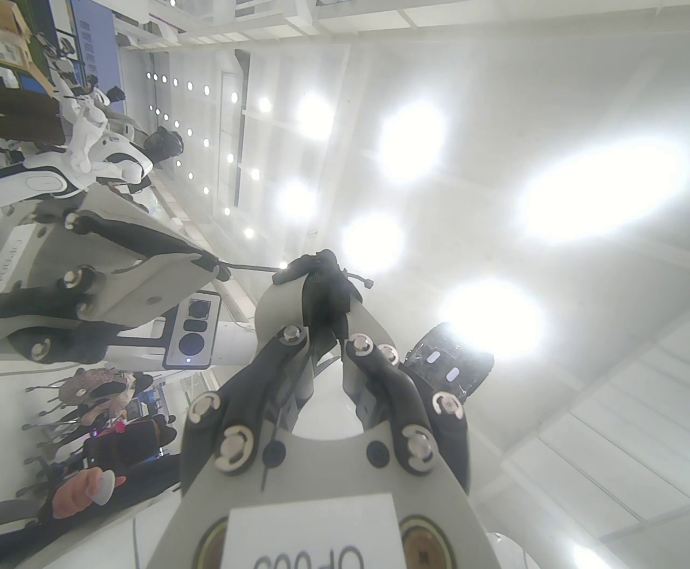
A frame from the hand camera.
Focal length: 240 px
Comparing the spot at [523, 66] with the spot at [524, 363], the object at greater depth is the spot at [524, 363].
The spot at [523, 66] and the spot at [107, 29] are 6.37 m apart.
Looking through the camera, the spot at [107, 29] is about 3.92 m away.
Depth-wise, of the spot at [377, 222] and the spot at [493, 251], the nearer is the spot at [493, 251].
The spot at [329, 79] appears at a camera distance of 4.44 m.
